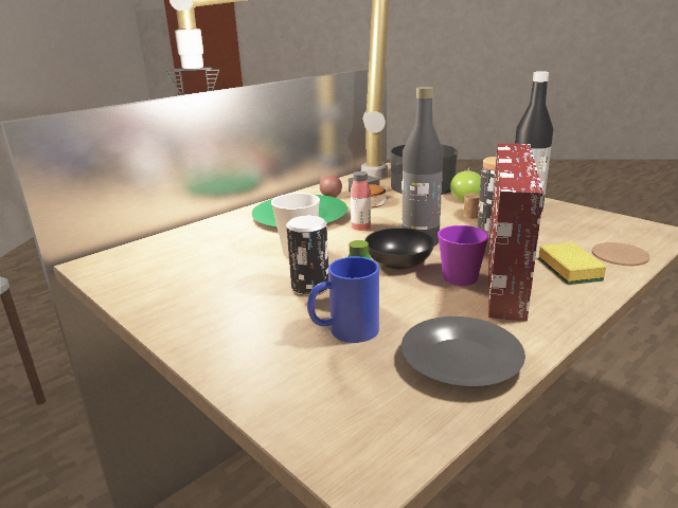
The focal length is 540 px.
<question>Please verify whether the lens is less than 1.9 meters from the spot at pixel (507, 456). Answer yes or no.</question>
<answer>Yes</answer>
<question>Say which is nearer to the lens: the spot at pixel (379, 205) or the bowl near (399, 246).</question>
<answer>The bowl near (399, 246)</answer>
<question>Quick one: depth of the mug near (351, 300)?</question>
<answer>0.752 meters</answer>
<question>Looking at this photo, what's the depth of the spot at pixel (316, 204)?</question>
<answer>1.013 meters</answer>
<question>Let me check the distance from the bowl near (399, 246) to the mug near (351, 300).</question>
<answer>0.328 meters</answer>
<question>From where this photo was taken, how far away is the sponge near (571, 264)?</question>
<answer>0.921 meters</answer>
